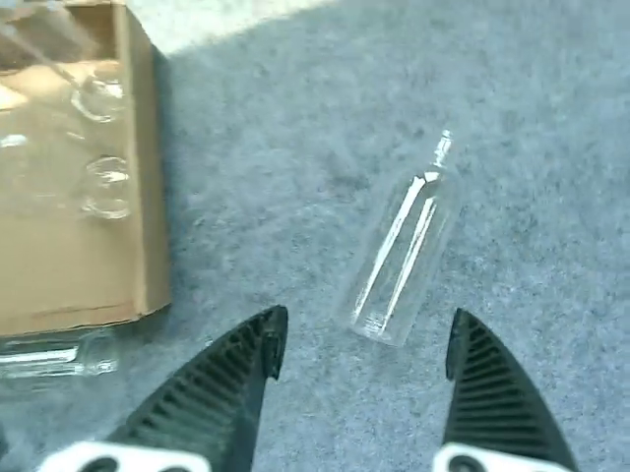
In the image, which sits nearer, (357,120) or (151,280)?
(151,280)

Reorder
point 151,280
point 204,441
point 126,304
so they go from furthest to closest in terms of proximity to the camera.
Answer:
1. point 126,304
2. point 151,280
3. point 204,441

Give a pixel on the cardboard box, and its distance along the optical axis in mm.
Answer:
[139,196], 212 mm

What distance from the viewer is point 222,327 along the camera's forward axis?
0.817 feet

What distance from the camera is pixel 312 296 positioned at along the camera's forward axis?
24.9 centimetres

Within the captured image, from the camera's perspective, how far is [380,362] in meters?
0.248

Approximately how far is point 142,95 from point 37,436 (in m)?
0.199

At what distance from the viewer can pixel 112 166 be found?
25.1 cm

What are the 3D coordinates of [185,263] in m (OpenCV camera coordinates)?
(-0.079, 0.015, 0.250)

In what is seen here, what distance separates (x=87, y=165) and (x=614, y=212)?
297mm

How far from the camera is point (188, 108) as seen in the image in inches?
9.96

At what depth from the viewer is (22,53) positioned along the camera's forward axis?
245 mm

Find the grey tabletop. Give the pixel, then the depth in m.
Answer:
(551, 117), 0.250 m

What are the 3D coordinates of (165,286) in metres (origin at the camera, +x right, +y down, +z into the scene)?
(-0.087, 0.027, 0.240)

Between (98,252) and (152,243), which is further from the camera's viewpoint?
(98,252)

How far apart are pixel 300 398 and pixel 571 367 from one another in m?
0.152

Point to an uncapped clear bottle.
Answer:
[404,256]

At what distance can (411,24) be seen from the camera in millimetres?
254

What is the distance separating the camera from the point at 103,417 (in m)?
0.249

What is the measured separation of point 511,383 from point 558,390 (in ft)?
0.603
